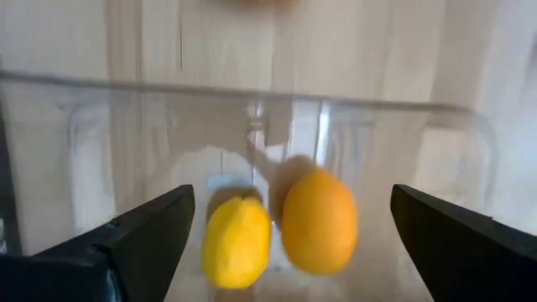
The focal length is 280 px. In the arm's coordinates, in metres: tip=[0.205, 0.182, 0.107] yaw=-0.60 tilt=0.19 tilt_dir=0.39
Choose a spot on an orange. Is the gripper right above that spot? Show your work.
Orange: at (319, 220)
Spot straight below the gripper: (266, 146)
Error right in the image ≈ 0.031 m
Error up in the image ≈ -0.042 m
Image right, in the arm's axes = (cos(yaw), sin(yaw)) = (cos(-0.60), sin(-0.60)) = (0.825, -0.565)
Image up, in the arm's axes = (-sin(yaw), cos(yaw)) = (0.565, 0.825)
Move = error right × image right + error up × image up = 0.031 × (0.825, -0.565) + (-0.042) × (0.565, 0.825) = (0.002, -0.052) m
Target = tip + move = (0.205, 0.182) + (0.002, -0.052) = (0.207, 0.130) m
Distance to move = √(0.002² + (-0.052)²) = 0.052 m
Lined up (within 0.02 m)? 0.052 ≥ 0.02, so no
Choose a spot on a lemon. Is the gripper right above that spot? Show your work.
Lemon: at (237, 243)
Spot straight below the gripper: (266, 146)
Error right in the image ≈ -0.024 m
Error up in the image ≈ -0.054 m
Image right, in the arm's axes = (cos(yaw), sin(yaw)) = (cos(-0.60), sin(-0.60)) = (0.825, -0.565)
Image up, in the arm's axes = (-sin(yaw), cos(yaw)) = (0.565, 0.825)
Move = error right × image right + error up × image up = -0.024 × (0.825, -0.565) + (-0.054) × (0.565, 0.825) = (-0.050, -0.031) m
Target = tip + move = (0.205, 0.182) + (-0.050, -0.031) = (0.155, 0.151) m
Distance to move = √((-0.050)² + (-0.031)²) = 0.059 m
Lined up (within 0.02 m)? 0.059 ≥ 0.02, so no
